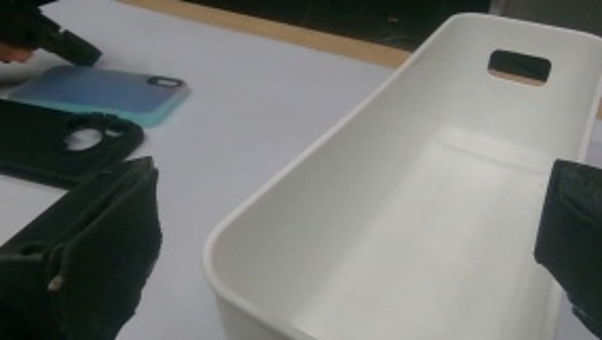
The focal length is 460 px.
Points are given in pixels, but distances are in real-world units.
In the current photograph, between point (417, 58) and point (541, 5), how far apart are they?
5.158ft

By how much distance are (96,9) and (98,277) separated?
0.63 meters

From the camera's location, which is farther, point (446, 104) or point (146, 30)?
point (146, 30)

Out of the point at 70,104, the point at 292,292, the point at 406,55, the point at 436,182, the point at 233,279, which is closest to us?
the point at 233,279

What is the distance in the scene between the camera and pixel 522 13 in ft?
5.21

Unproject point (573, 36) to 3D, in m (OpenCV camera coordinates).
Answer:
(0.173, -0.085, 0.288)

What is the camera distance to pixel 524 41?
0.31 metres

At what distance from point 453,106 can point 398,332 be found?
189 millimetres

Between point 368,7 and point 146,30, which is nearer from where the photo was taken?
point 146,30

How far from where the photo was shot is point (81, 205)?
0.07 metres

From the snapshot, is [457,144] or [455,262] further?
[457,144]

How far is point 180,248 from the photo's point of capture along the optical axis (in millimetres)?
271

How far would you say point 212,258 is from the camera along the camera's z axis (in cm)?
14.0

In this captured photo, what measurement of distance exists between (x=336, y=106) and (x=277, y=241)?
0.786ft

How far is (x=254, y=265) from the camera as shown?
0.17 m

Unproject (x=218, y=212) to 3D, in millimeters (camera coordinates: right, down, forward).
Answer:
(-52, 27, 295)

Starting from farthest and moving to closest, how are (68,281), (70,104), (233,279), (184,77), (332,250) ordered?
(184,77) → (70,104) → (332,250) → (233,279) → (68,281)

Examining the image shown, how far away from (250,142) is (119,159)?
0.10m

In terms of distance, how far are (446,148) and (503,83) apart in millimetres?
61

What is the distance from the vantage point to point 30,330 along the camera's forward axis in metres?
0.07

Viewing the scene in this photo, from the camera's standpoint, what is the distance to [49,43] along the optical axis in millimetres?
401

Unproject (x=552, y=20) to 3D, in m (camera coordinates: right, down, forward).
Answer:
(0.863, -0.515, 1.552)

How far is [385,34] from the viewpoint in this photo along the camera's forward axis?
7.055 ft
